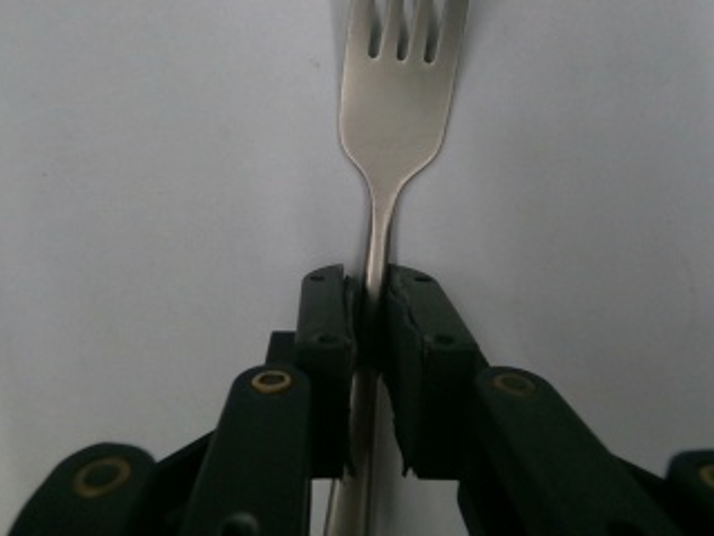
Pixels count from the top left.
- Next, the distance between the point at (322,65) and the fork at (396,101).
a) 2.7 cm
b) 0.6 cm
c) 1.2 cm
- a
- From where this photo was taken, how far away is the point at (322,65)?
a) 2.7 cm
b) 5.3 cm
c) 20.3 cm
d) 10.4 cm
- d
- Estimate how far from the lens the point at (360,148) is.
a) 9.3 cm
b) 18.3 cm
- a
